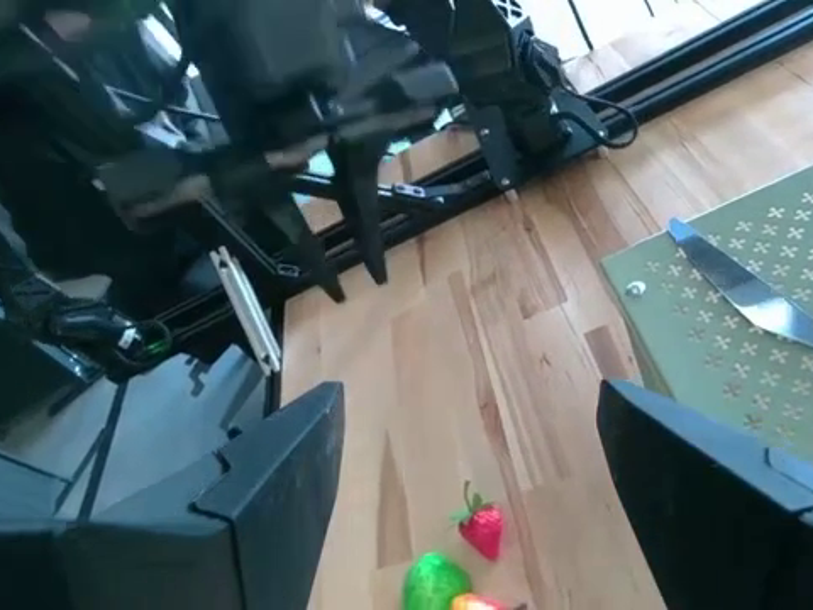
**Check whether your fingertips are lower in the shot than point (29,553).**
No.

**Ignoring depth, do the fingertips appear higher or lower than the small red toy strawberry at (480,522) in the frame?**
Higher.

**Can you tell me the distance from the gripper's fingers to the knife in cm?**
19.4cm.

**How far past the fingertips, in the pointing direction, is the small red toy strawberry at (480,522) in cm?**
20.5cm.

